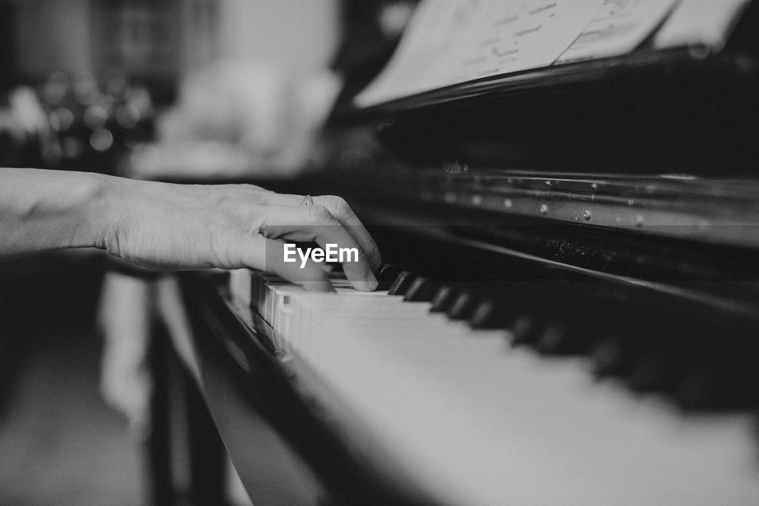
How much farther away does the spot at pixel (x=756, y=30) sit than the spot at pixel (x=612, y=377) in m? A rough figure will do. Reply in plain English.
Roughly 0.09 meters farther from the camera.
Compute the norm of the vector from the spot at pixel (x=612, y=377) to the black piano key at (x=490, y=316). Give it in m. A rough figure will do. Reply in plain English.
I get 0.10 meters.
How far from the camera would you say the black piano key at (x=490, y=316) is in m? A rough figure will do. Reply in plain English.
0.53 meters from the camera.
